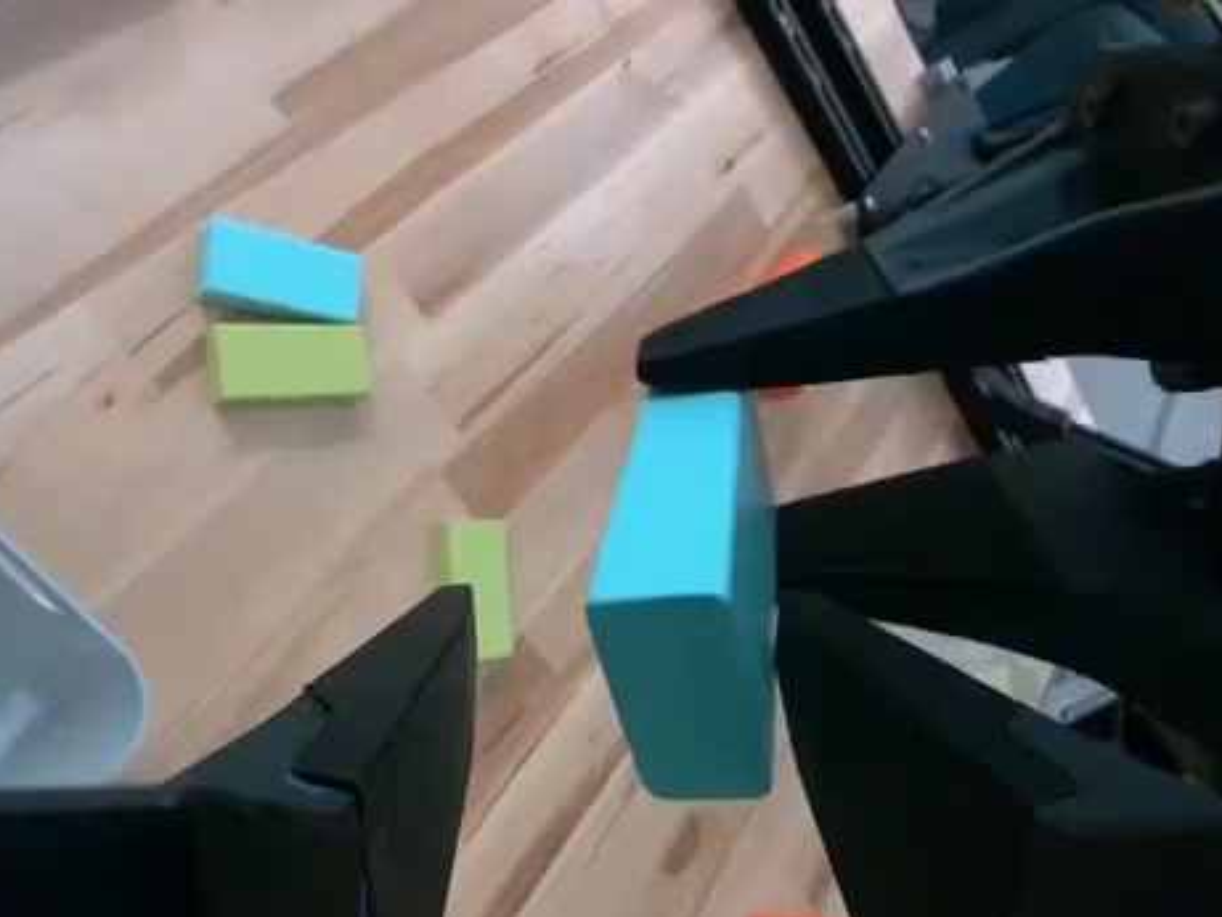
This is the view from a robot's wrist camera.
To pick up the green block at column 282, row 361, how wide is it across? Maybe 3.1 cm.
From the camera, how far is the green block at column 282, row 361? That's 33.7 cm.
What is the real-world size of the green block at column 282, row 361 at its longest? It's about 6.2 cm long.
